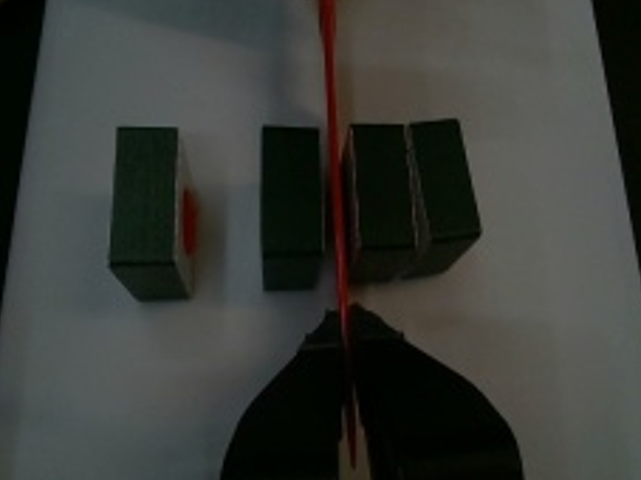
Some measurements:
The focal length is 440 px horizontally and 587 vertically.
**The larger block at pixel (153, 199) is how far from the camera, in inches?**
5.3 inches

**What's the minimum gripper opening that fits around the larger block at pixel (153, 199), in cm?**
2.8 centimetres

